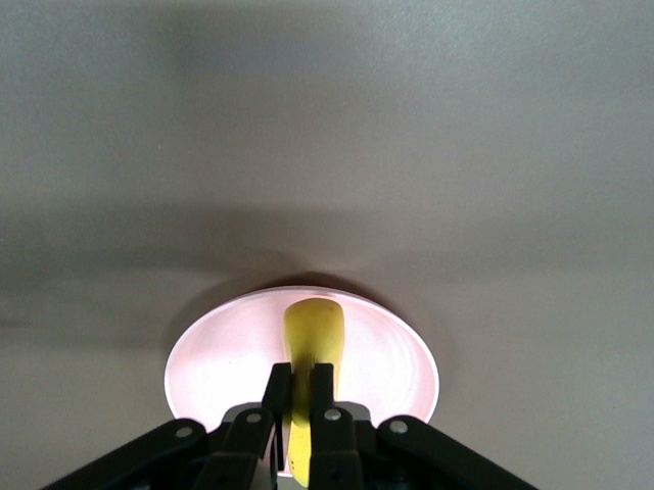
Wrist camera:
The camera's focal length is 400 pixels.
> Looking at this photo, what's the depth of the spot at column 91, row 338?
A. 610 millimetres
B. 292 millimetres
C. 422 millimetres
B. 292 millimetres
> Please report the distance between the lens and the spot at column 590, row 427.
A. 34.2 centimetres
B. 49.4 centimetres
A. 34.2 centimetres
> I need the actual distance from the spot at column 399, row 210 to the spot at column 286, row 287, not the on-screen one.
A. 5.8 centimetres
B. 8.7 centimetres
B. 8.7 centimetres
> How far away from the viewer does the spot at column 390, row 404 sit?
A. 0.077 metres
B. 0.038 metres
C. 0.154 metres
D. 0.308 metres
D. 0.308 metres
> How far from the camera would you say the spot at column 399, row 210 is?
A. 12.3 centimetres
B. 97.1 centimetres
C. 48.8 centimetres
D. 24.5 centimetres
D. 24.5 centimetres
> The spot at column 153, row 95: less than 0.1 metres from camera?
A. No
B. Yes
A. No
